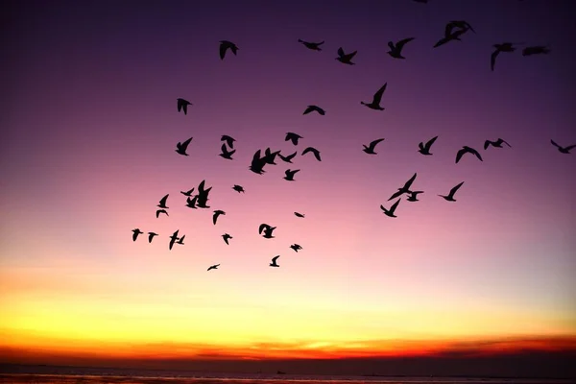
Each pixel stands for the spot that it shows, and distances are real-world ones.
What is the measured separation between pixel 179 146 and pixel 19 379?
56531 mm

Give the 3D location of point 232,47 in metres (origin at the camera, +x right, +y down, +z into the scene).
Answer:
(-1.97, -5.15, 22.14)

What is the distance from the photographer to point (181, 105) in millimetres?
25062

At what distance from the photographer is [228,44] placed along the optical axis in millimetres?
22188

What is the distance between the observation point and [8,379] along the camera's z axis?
68938mm

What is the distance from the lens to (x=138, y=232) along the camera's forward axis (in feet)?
97.3

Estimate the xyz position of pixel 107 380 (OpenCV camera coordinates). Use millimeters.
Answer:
(-22673, 23635, 77875)

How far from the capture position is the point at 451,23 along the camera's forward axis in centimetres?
1873

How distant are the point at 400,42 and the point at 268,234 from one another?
1074 cm

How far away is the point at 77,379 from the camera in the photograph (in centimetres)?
7925

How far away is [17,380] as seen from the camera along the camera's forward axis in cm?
6594

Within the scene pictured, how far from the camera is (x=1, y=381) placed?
6062 centimetres

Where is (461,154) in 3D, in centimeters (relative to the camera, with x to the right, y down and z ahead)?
(660, -144, 2367)

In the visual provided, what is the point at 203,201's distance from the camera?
2462 cm
